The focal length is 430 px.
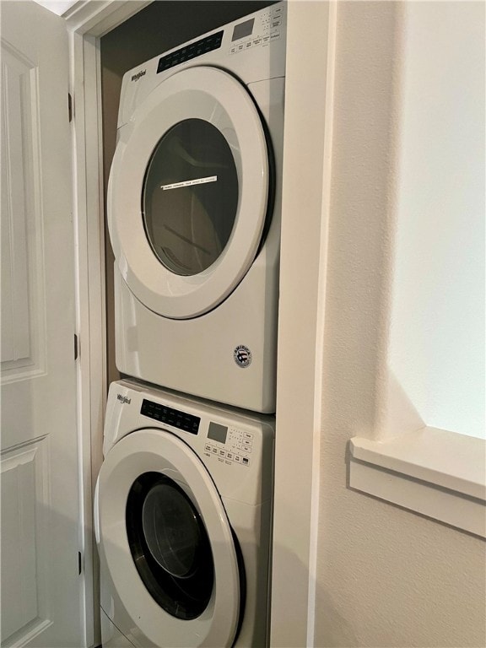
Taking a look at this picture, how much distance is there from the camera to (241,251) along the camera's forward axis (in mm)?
844

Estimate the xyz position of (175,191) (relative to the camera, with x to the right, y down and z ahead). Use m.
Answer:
(-0.16, -0.32, 1.05)

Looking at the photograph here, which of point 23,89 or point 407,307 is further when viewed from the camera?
point 23,89

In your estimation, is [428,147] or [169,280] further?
[169,280]

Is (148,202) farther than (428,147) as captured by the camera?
Yes

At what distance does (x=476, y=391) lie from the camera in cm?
90

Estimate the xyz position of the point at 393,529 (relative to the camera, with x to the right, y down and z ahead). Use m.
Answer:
(0.22, 0.30, 0.63)

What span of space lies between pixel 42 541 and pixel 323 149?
126cm

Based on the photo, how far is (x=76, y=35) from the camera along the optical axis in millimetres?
1231

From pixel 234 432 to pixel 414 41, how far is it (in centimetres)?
72

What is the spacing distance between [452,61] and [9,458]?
1.30 metres

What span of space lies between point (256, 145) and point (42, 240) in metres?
0.69

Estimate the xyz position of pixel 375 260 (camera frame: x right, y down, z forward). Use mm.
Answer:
(191, -92, 627)

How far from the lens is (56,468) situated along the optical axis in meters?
1.27

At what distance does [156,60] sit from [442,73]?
0.72m

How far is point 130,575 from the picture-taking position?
114 cm

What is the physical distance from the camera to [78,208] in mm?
1273

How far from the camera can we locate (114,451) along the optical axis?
1109 mm

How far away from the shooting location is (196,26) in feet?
4.49

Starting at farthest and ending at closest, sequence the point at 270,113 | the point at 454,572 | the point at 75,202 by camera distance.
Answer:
the point at 75,202, the point at 270,113, the point at 454,572

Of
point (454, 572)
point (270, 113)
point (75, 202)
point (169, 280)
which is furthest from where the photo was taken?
point (75, 202)

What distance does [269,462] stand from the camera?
85 cm

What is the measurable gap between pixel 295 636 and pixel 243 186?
82cm
